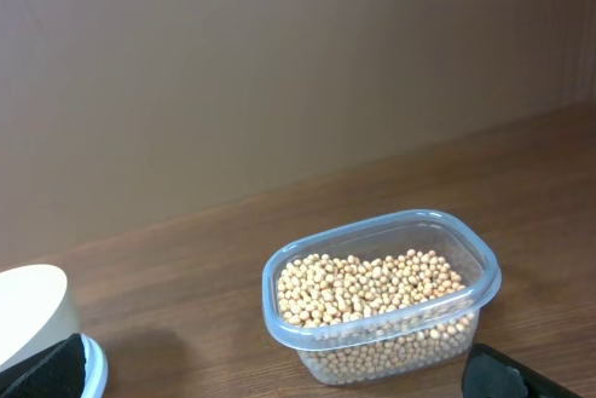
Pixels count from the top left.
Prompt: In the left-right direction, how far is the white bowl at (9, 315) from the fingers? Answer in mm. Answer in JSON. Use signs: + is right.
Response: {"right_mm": -252}

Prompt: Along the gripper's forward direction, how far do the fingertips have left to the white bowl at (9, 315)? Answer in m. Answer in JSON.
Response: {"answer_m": 0.221}

